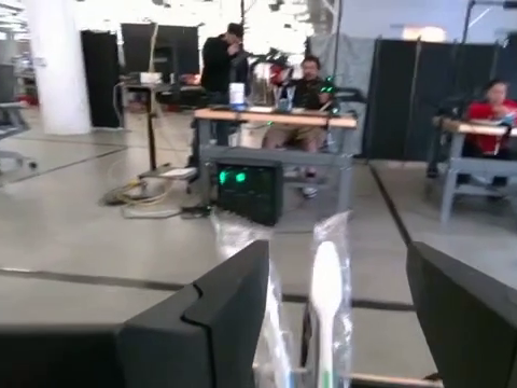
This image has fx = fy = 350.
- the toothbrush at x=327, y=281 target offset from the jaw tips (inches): left 0.0, then down 1.3, then forward 1.3
